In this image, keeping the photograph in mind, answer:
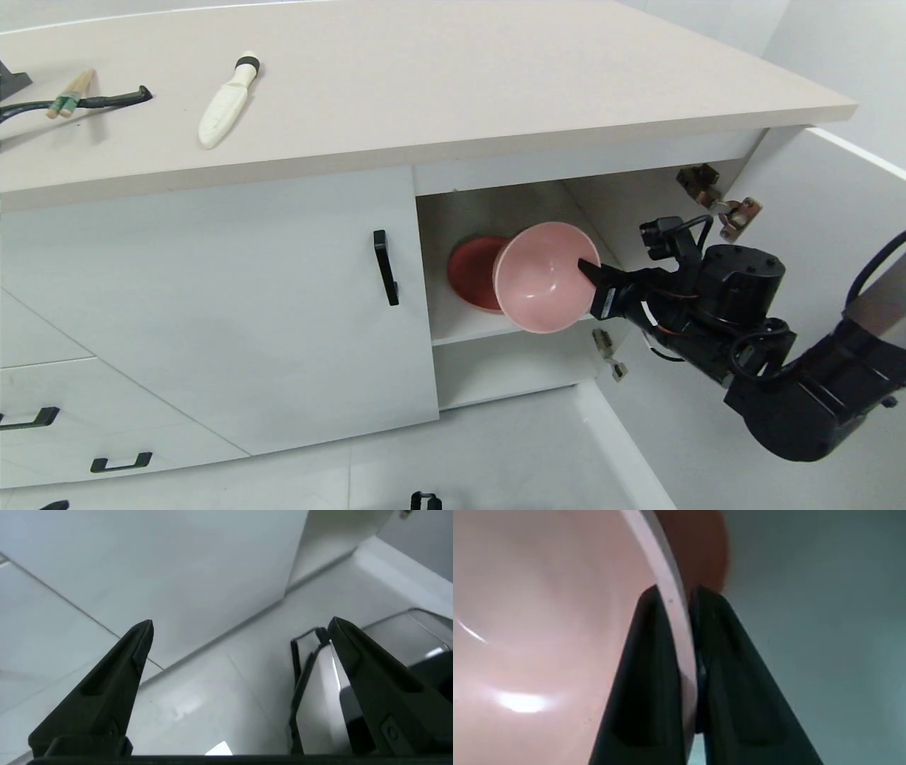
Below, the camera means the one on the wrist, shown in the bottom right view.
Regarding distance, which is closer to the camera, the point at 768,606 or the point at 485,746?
the point at 485,746

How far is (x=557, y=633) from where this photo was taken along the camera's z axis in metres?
0.161

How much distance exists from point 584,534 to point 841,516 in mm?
184

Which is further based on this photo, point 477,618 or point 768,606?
point 768,606

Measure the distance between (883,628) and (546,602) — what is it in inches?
6.52

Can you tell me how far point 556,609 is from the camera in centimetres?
15.8

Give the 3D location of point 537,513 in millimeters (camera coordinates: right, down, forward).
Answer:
(-45, -39, 145)

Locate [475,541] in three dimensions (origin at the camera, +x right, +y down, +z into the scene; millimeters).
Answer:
(-69, -32, 155)

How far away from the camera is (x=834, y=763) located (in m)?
0.216

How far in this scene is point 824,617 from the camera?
0.811 feet

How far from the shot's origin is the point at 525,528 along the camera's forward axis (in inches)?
5.88

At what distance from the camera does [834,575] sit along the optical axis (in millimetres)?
257

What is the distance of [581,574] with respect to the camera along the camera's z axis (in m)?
0.149

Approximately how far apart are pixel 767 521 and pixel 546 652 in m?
0.171

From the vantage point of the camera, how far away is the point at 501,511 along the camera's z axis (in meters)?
0.147

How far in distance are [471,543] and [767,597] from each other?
15.7 cm

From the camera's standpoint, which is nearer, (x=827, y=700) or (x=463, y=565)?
(x=463, y=565)

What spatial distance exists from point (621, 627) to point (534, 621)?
0.037 meters

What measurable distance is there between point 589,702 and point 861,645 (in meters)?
0.144

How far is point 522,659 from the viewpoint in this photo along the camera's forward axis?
167 mm

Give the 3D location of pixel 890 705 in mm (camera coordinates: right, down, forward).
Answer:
(95, 30, 222)
